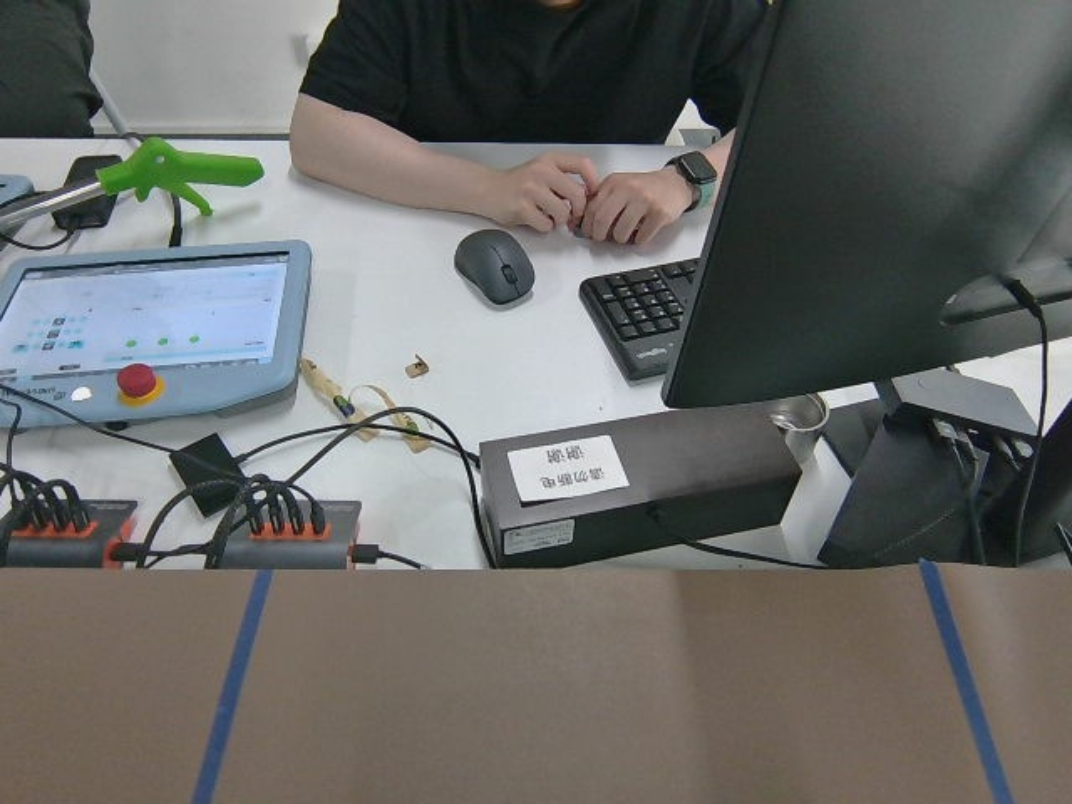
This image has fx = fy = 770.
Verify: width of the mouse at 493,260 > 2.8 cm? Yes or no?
Yes.
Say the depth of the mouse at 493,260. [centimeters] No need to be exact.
Approximately 79 cm.
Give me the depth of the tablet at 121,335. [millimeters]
Approximately 706 mm.
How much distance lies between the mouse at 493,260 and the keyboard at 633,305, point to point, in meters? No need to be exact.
Approximately 0.15 m.
